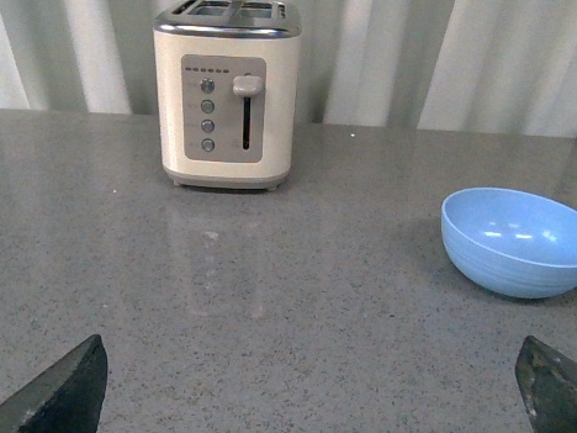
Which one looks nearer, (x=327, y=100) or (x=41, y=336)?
(x=41, y=336)

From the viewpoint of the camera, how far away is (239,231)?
0.496m

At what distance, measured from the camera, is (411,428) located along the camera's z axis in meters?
0.297

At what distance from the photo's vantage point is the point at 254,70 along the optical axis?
1.603ft

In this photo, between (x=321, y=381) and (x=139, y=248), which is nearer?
(x=321, y=381)

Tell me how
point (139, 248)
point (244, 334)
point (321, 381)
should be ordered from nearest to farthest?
1. point (321, 381)
2. point (244, 334)
3. point (139, 248)

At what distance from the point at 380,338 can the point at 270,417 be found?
0.366 feet

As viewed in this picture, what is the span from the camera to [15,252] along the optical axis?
43.7cm

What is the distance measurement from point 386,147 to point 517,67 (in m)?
0.240

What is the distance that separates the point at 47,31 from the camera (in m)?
0.771

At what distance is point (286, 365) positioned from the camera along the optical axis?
335 millimetres

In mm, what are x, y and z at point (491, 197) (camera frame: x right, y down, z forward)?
(193, -17, 482)

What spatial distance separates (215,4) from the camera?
26.31 inches

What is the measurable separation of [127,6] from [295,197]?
42.0cm

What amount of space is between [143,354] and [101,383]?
0.257 meters

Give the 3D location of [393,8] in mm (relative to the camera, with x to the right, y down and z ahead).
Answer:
(148, -293, 723)

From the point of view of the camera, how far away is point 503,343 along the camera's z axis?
373mm

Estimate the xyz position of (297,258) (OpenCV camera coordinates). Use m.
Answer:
(0.008, 0.039, 0.458)

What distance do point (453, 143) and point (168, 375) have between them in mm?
604

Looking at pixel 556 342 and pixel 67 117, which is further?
pixel 67 117

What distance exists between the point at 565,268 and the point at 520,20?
1.676 feet

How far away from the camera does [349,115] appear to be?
31.81 inches

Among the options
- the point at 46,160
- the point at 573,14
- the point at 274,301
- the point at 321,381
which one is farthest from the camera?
the point at 573,14
